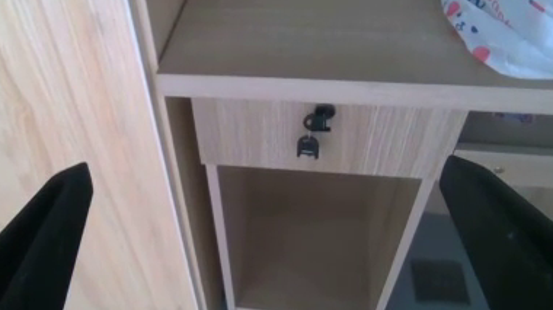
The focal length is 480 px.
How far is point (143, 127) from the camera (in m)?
0.542
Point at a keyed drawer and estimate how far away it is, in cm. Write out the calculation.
Pixel: (386, 141)
Edges: (197, 132), (454, 144)
Size in the image = √((454 - 197)² + (144 - 132)²) = 257 px
True size ≈ 28.0 cm
Distance = focal length × true size / size in the image = 480 × 28.0 / 257 = 52.3 cm
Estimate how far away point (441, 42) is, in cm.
49.2
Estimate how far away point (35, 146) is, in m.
0.590
